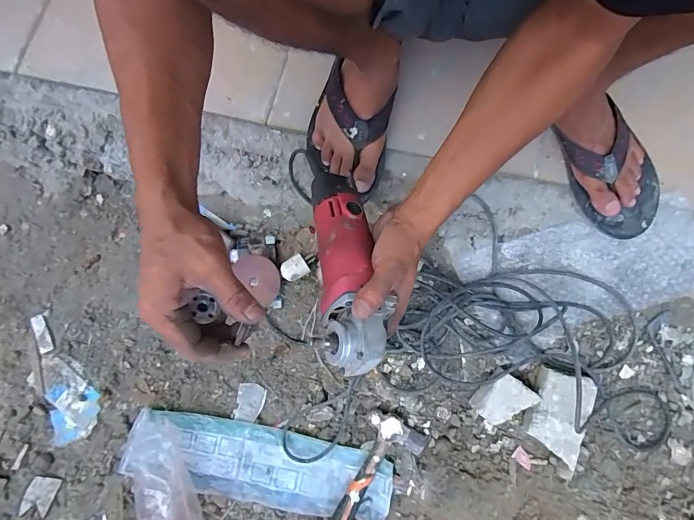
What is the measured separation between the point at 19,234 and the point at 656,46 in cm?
100.0

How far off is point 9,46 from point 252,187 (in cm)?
43.4

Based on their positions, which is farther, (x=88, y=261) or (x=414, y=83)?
(x=88, y=261)

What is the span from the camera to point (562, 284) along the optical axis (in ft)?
1.937

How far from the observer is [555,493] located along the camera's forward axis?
61.0 cm

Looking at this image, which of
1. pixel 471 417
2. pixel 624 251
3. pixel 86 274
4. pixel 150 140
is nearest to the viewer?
pixel 150 140

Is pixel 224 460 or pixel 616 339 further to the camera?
pixel 224 460

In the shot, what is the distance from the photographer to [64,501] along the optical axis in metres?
0.691

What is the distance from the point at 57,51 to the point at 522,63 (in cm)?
70.4

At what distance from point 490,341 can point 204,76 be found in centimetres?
53.0

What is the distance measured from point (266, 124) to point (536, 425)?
1.965 feet

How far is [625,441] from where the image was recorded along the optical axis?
600 mm

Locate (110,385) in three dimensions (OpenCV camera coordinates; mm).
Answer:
(-401, 214, 723)

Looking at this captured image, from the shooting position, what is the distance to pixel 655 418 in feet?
1.958

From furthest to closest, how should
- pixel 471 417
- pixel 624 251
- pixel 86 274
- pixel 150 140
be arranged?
pixel 86 274, pixel 471 417, pixel 624 251, pixel 150 140

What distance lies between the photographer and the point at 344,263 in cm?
41.2

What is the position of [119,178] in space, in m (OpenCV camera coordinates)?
(-0.389, -0.141, 0.719)

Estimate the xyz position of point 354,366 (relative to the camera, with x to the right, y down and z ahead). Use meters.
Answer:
(0.008, 0.096, 0.370)

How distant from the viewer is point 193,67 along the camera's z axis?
1.248 feet

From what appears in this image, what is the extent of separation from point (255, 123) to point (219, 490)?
581mm

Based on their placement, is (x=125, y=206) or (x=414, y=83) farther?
(x=125, y=206)

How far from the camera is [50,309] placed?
754 mm

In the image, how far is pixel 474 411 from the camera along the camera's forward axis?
0.631 meters
